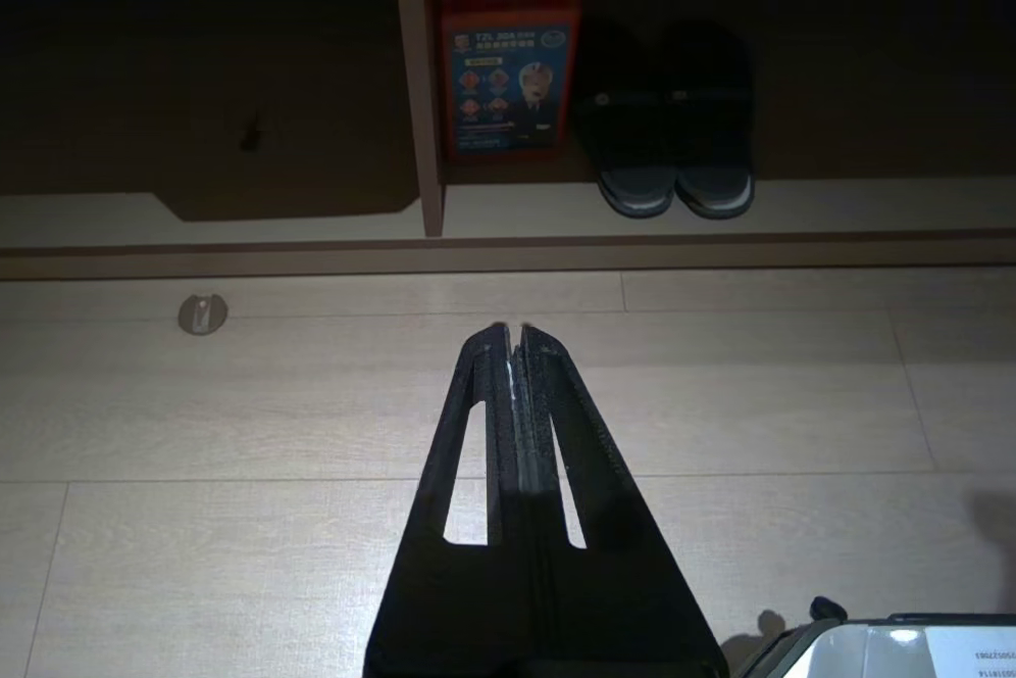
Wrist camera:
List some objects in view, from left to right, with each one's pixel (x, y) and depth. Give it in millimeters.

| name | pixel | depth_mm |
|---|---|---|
| red box | [507, 65] | 659 |
| black slipper | [617, 110] | 754 |
| black slipper | [707, 68] | 777 |

